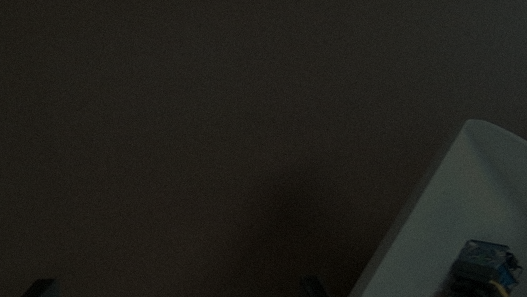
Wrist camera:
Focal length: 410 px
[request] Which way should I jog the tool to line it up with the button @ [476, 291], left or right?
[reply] right
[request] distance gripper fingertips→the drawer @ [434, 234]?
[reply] 0.27 meters
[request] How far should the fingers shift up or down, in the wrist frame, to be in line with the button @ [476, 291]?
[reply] down 0.08 meters
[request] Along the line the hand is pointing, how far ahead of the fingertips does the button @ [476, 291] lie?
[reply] 0.15 meters
